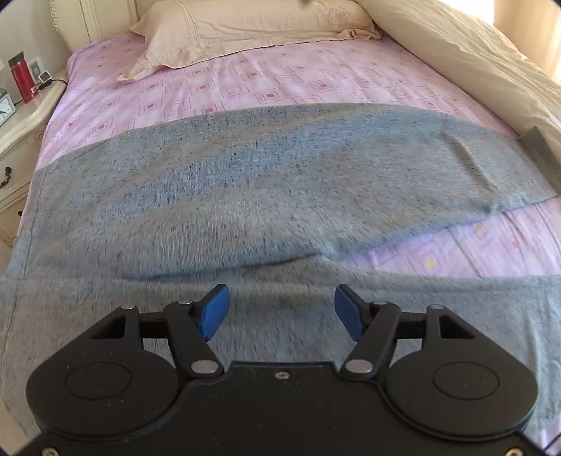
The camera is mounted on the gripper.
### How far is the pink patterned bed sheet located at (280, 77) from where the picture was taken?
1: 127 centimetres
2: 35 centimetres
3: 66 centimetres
2

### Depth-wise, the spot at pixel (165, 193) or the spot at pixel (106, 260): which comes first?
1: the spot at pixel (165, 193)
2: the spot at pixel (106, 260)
2

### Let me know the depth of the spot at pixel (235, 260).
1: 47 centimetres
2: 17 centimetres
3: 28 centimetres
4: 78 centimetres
2

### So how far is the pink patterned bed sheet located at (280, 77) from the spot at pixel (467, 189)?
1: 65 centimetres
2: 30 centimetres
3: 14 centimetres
2

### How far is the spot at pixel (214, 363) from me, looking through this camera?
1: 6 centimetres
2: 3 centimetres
1

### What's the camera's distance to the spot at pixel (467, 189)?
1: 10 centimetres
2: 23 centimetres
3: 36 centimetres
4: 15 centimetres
2

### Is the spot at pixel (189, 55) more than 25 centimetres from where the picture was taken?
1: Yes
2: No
1

